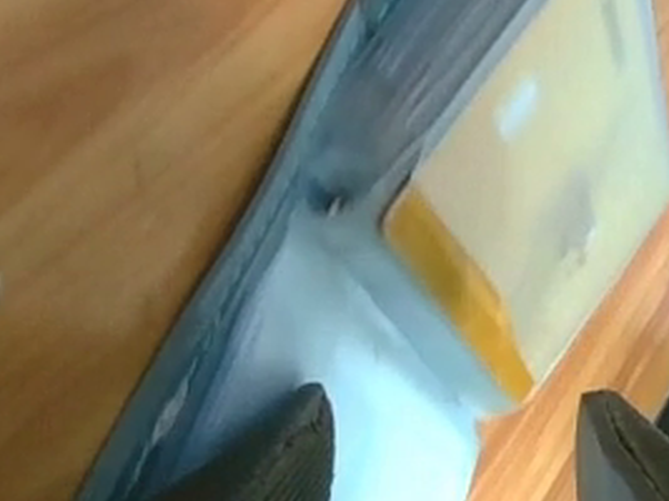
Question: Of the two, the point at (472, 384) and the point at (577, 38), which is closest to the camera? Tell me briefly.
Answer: The point at (577, 38), I think.

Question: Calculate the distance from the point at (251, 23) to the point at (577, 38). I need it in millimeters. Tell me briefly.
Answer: Somewhere around 51mm.

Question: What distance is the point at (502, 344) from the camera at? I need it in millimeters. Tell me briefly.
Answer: Depth: 180mm.

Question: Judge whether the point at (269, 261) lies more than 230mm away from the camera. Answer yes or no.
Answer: no

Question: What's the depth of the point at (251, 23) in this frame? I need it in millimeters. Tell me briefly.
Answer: Close to 124mm.

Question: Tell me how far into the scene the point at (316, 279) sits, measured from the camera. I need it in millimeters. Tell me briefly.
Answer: Close to 142mm.

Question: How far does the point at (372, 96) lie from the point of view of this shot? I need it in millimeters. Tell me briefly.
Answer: 136mm.

